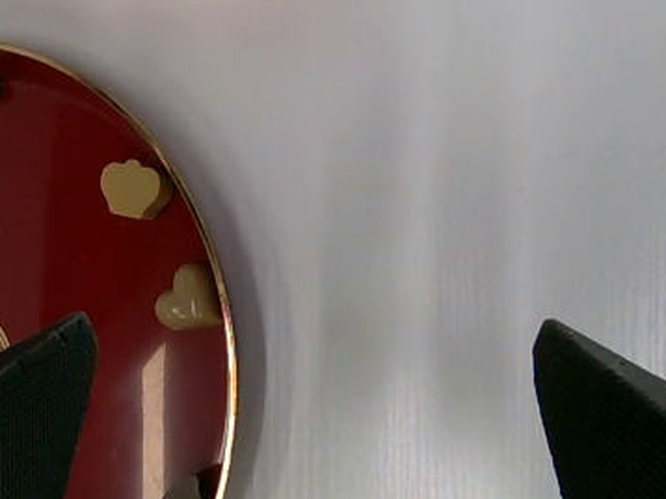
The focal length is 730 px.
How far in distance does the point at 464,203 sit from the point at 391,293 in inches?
1.78

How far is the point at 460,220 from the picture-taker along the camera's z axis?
0.937ft

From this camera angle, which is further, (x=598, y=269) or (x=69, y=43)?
(x=69, y=43)

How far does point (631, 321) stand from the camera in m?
0.268

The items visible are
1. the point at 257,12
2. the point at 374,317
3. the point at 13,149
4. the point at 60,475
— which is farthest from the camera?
the point at 13,149

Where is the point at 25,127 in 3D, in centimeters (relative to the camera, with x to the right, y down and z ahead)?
(-14.2, -5.6, 33.4)

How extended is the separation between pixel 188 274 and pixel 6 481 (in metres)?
0.192

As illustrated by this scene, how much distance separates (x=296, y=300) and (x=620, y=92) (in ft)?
0.489

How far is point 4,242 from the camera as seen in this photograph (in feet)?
1.088

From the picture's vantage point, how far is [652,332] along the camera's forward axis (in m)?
0.266

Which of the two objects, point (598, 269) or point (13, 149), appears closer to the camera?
point (598, 269)

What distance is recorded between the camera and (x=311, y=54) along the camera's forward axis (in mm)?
306

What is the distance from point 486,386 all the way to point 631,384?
0.572 ft

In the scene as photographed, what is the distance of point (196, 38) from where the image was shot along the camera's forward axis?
1.048 feet

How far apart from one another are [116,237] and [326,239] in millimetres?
94

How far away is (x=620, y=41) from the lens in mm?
276

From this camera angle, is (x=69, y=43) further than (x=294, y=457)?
Yes

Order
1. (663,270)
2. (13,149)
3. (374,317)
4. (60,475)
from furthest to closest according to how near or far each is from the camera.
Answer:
1. (13,149)
2. (374,317)
3. (663,270)
4. (60,475)

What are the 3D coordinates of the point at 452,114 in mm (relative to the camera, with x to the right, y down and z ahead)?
(47, -54, 290)

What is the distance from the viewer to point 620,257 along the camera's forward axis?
0.270 meters

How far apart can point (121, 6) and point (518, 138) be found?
0.187m

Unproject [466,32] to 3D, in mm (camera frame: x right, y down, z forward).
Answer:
(53, -87, 291)

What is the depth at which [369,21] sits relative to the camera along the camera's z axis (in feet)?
0.987
